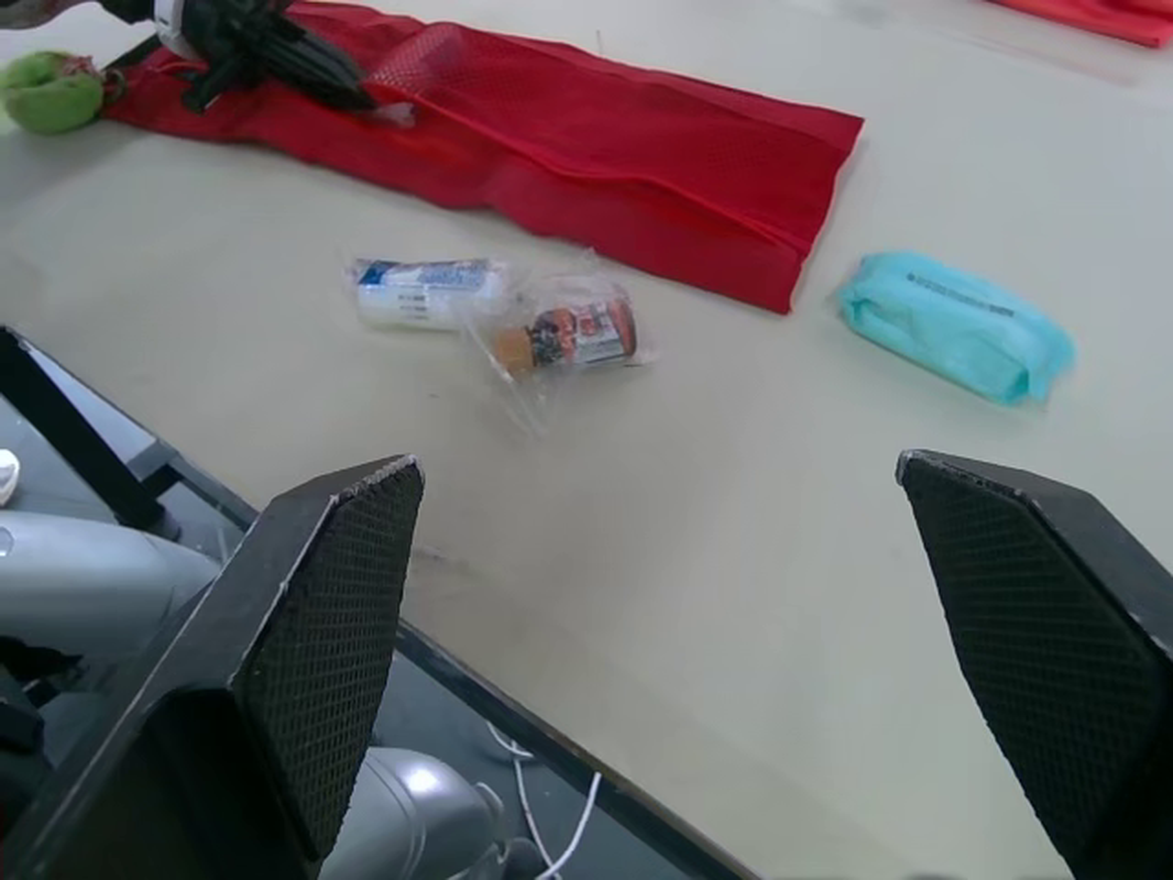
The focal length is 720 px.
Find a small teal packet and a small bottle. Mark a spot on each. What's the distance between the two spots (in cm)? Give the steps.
Small teal packet: at (939, 316), depth ≈ 31.2 cm
Small bottle: at (589, 334), depth ≈ 31.7 cm
Difference in the image plane ≈ 15.4 cm
Depth difference = 31.7 − 31.2 = 0.5 cm
Distance = √(difference in the image plane² + depth difference²) = √(15.4² + 0.5²) = 15.4 cm
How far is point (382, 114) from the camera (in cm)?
42.4
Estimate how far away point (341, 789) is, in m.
0.071
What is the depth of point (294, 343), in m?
0.324
